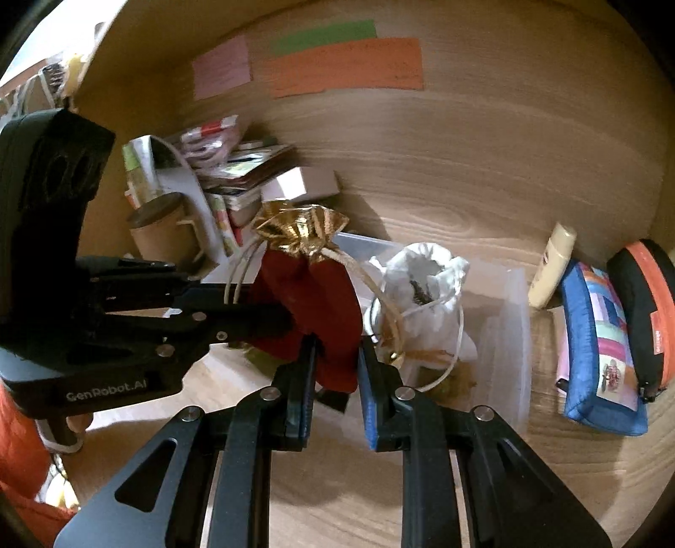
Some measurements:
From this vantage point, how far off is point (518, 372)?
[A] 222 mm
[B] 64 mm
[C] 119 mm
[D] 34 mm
C
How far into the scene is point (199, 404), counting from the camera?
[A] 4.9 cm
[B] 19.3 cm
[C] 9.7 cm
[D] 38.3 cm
B
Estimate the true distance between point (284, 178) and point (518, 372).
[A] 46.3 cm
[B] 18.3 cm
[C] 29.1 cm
C
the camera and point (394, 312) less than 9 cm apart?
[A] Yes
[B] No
B
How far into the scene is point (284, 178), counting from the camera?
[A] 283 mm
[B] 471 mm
A
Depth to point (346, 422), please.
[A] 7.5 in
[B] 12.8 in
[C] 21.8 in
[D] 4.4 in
D
